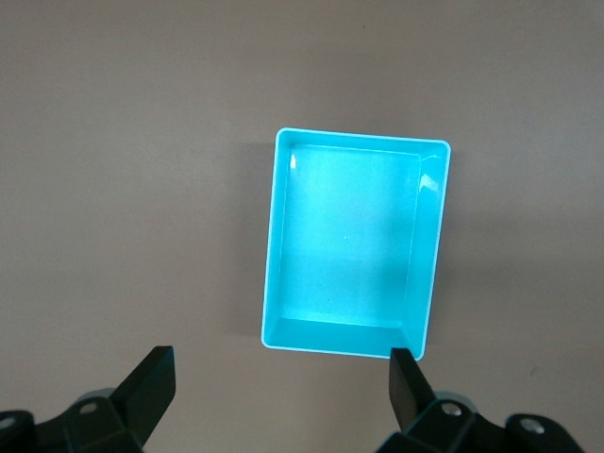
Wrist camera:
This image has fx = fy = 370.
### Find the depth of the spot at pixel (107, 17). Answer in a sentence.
It's 59.1 cm away.

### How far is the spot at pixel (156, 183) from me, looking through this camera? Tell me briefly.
Close to 62.2 cm.

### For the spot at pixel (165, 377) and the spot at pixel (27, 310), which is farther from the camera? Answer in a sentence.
I think the spot at pixel (27, 310).

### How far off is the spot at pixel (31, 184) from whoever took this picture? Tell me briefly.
About 62.8 cm from the camera.

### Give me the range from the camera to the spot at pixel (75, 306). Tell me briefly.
Depth: 65.3 cm.

